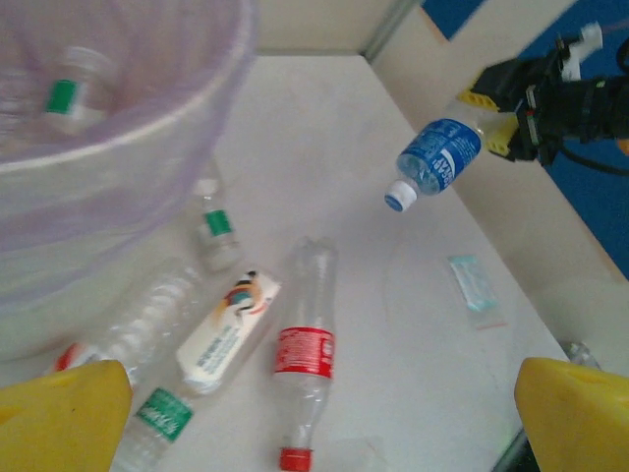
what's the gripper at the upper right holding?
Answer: it's holding a clear plastic bottle with a blue label and a white cap.
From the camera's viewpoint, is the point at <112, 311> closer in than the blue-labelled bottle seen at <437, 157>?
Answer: yes
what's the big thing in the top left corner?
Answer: it's a large see-through bin with a thin plastic liner over its rim.
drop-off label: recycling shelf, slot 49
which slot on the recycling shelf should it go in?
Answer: slot 49
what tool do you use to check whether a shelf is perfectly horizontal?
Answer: a spirit level
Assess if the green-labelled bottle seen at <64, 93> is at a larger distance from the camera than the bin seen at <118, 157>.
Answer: yes
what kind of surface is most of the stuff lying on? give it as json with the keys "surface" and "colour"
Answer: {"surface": "flat tabletop", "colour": "white"}
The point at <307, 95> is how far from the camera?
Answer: About 663 millimeters.
